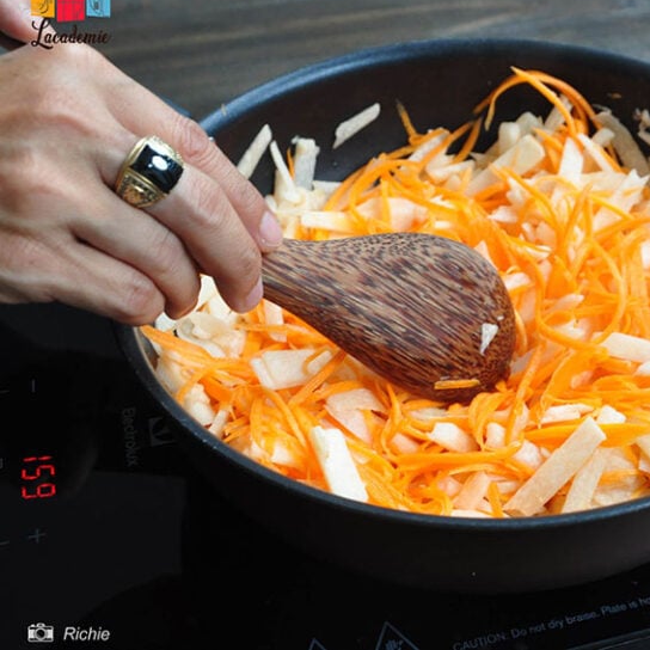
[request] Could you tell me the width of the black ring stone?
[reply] 0.012 meters.
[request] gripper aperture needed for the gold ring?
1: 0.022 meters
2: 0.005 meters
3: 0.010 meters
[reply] 1
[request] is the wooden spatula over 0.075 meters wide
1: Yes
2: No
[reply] 2
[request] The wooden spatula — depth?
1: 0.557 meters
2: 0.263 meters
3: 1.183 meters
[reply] 1
